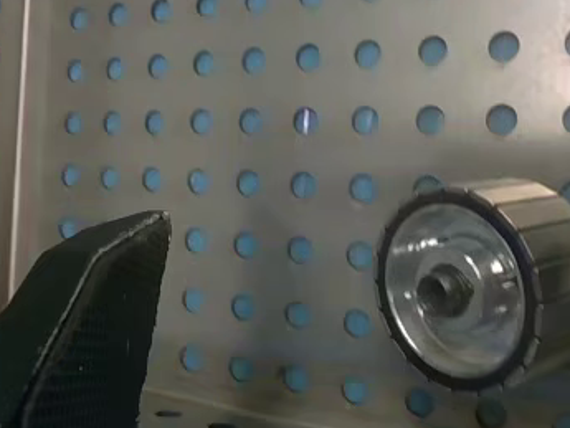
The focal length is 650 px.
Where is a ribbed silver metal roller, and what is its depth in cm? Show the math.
Location: (493, 294)
Edges: (471, 184), (511, 384)
Size in pixels = √((511 - 471)² + (384 - 184)²) = 204 px
Physical size ≈ 3.3 cm
Distance from the camera = focal length × physical size / size in pixels = 650 × 3.3 / 204 = 10.5 cm
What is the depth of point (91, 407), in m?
0.07
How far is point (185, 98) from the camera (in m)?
0.17
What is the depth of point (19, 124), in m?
0.19
